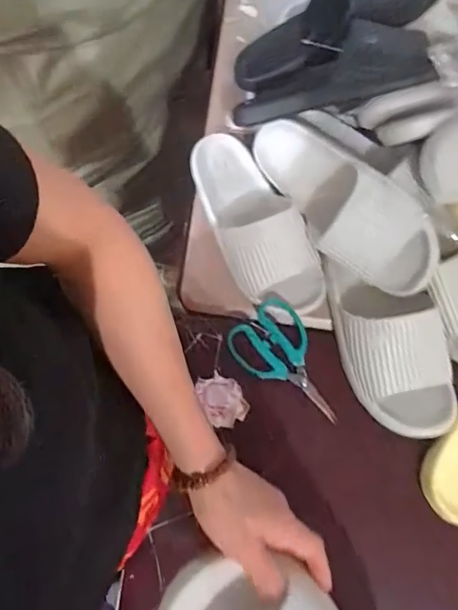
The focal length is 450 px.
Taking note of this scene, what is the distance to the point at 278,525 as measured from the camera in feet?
1.18

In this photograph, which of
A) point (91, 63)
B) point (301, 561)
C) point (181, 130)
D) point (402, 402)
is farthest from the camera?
point (181, 130)

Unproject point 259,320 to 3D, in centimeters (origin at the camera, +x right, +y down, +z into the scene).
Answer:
(3.7, 1.5, 56.3)

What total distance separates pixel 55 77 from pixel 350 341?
534mm

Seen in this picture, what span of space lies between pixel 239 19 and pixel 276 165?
0.856 feet

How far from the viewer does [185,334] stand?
1.817 ft

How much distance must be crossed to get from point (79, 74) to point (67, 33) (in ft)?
0.20

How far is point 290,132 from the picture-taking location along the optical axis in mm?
515

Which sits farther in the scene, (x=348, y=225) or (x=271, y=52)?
(x=271, y=52)

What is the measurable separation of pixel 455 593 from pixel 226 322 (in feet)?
1.26

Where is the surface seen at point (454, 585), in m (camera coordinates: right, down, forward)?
(0.247, 0.301, 0.553)

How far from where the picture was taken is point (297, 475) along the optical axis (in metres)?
0.54

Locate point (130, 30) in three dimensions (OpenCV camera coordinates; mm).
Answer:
(-144, -402, 602)

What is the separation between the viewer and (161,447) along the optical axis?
0.38 meters

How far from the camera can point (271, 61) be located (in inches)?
21.64

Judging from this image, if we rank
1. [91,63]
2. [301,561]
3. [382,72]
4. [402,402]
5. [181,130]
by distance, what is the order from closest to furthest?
1. [301,561]
2. [382,72]
3. [402,402]
4. [91,63]
5. [181,130]

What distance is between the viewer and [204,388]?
0.55 m

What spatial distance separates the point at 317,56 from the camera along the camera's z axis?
53.2 cm

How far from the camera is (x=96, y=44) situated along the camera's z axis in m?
0.59

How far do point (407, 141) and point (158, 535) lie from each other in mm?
512

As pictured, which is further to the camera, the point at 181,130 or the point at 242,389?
the point at 181,130

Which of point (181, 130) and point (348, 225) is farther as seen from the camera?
point (181, 130)

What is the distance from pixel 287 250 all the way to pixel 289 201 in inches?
2.34
